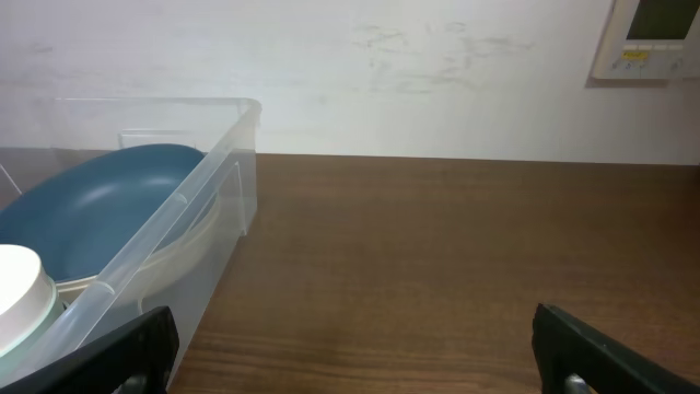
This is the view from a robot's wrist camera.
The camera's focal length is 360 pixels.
Compared with the jaws, the blue dish at x=73, y=219 is off to the left.
In the pointing direction, the distance still to close between the jaws and the blue dish at x=73, y=219 is 0.256 m.
